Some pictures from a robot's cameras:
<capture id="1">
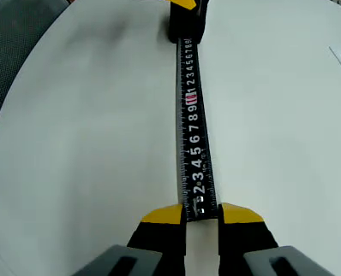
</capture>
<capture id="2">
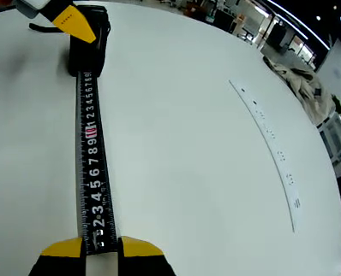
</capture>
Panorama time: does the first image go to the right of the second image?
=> no
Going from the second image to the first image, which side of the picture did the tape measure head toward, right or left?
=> right
